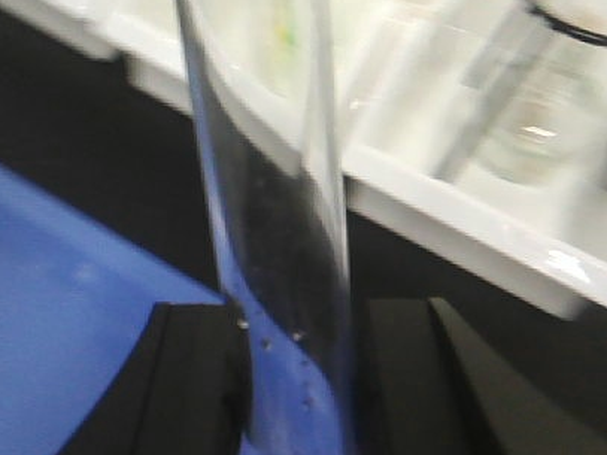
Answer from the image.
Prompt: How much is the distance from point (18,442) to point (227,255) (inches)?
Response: 10.4 inches

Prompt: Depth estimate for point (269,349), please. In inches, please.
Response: 4.0 inches

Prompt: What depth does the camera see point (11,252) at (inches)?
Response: 14.5 inches

